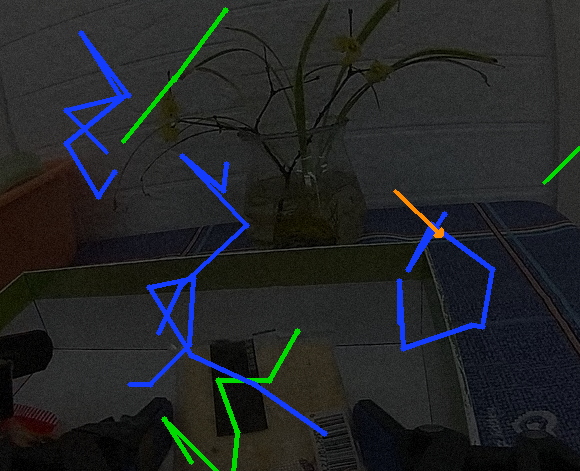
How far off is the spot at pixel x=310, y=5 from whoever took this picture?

That's 18.0 inches.

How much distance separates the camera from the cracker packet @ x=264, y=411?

It's about 5.2 inches away.

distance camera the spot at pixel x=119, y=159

Roughly 21.4 inches.

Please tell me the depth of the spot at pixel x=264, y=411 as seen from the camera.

5.2 inches.

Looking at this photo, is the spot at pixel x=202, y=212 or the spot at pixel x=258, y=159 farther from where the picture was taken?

That would be the spot at pixel x=202, y=212.

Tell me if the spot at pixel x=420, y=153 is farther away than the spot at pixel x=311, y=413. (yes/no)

Yes.

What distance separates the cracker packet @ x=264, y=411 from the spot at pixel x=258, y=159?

About 12.2 inches apart.

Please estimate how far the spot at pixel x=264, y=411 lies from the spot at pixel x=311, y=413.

~0.6 inches

